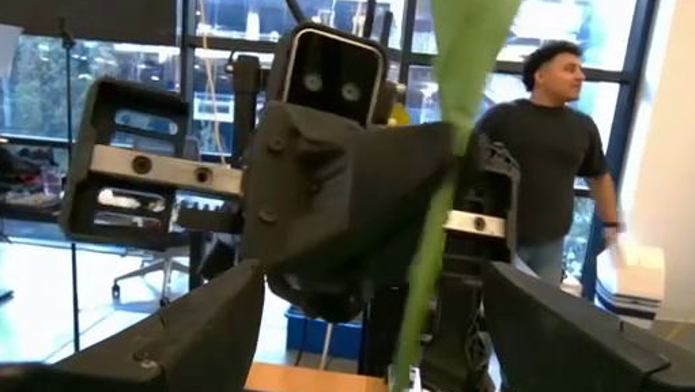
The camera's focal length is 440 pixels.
Please report the distance between the lens and the spot at (529, 119).
5.7 ft
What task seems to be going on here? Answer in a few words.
Handling a long green object
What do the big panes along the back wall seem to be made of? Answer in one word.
Glass
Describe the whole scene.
A black robot gripper with metal strips faces the camera in a bright room with tall windows, and a long green object runs down in front of it. Two dark jaws reach in from the bottom corners. On the right, someone in a dark T-shirt stands looking off to the side, and an office chair is on the left.
